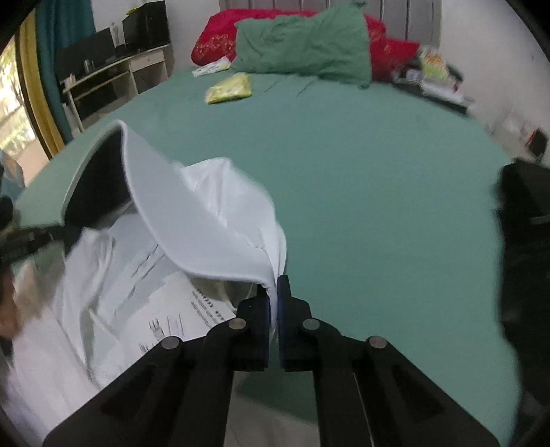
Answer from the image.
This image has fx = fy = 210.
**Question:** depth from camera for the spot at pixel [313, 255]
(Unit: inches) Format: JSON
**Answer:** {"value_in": 6.8}

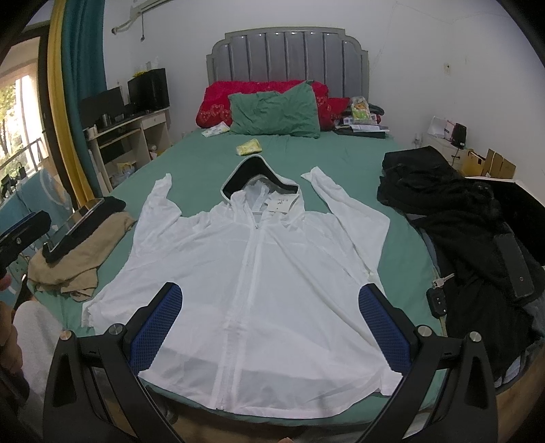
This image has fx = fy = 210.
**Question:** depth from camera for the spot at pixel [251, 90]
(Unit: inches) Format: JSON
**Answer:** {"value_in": 52.9}

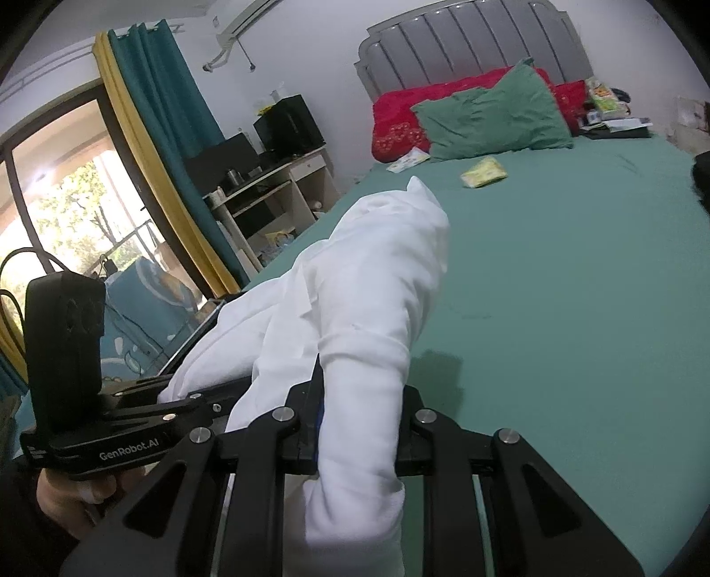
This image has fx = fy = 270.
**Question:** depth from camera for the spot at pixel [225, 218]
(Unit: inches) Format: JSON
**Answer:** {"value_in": 55.5}

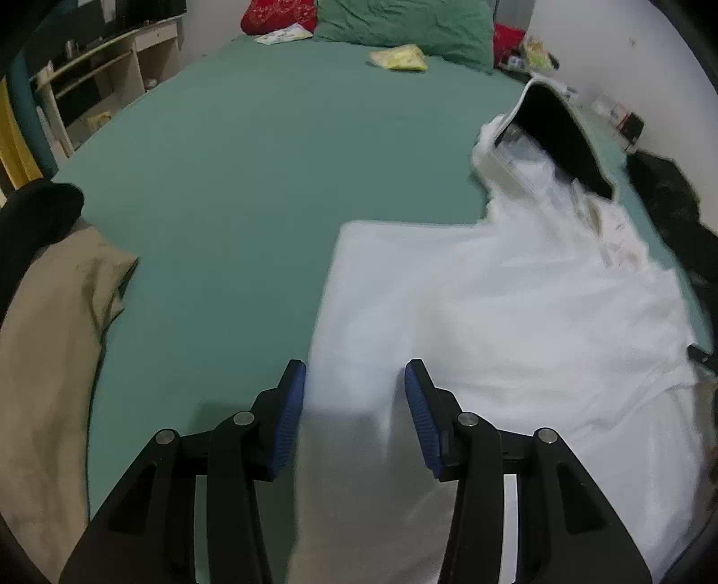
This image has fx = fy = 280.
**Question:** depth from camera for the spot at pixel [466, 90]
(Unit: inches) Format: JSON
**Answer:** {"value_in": 15.8}

